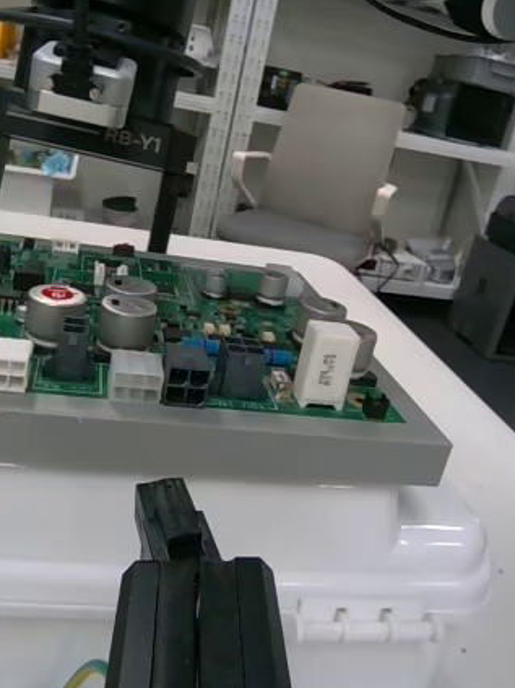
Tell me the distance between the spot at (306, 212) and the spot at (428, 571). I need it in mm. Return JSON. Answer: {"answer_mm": 2221}
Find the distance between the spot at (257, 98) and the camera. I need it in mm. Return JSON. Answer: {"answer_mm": 2604}
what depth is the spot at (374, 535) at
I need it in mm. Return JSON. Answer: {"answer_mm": 206}
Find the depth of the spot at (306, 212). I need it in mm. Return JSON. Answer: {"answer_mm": 2359}
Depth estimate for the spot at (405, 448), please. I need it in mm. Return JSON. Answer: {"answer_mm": 192}
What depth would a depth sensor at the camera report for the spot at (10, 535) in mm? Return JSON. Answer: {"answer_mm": 178}
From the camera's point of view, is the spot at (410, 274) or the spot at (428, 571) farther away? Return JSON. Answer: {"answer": "spot at (410, 274)"}
